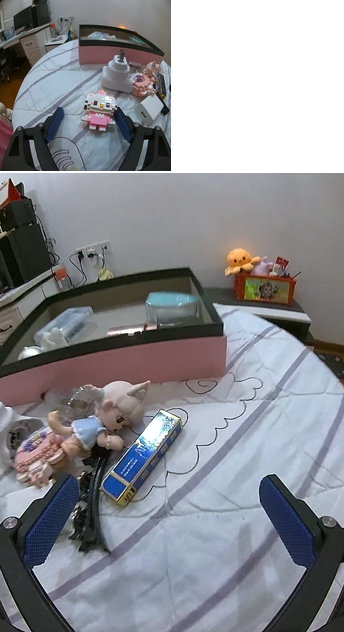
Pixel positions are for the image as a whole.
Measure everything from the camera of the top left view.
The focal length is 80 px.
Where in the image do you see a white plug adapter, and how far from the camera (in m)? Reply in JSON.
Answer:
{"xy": [116, 76], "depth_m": 0.117}

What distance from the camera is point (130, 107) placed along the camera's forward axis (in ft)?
0.377

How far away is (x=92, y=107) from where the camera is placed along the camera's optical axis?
96 mm

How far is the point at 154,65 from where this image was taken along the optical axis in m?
0.137

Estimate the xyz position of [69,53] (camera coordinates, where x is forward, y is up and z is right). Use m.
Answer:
(0.217, 0.090, -0.046)

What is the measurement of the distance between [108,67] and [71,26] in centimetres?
127.6

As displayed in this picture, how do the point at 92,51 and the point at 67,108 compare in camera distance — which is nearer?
the point at 67,108

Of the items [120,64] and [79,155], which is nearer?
[79,155]

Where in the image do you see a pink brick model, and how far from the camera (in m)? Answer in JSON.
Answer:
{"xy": [142, 85], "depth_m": 0.114}

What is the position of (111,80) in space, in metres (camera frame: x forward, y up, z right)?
(0.124, 0.007, 0.042)

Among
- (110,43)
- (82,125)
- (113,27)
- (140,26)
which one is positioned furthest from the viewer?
(140,26)

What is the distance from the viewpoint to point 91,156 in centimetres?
7.1

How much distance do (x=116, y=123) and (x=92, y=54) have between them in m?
0.140

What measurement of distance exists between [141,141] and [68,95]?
0.384 feet

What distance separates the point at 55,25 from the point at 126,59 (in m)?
1.398

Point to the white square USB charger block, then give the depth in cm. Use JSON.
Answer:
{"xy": [149, 112], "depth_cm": 8.8}

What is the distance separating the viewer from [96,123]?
8.6 centimetres

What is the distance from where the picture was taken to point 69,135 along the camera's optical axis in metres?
0.090

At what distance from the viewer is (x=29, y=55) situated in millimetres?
924

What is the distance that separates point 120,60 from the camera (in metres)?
0.110
